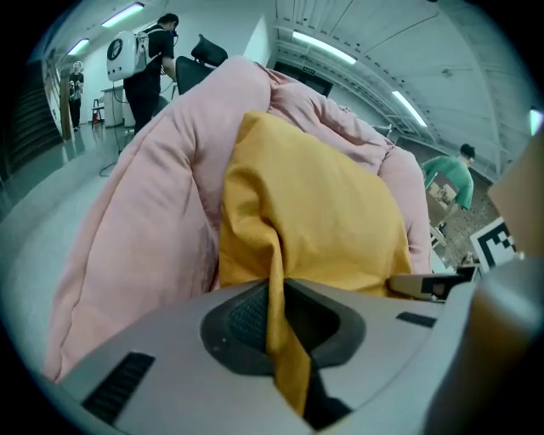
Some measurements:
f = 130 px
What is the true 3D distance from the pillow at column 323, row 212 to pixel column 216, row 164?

163 mm

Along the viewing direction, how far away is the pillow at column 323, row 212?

133 mm

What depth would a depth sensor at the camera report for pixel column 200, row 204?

170 mm

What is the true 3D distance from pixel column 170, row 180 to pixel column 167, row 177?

5 mm

